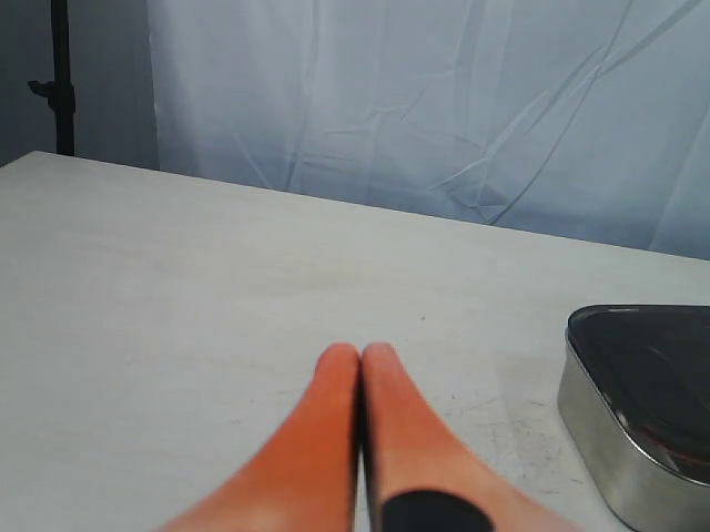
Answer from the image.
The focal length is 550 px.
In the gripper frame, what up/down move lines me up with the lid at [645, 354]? 5.1 inches down
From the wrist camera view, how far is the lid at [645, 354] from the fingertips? 12.6 inches
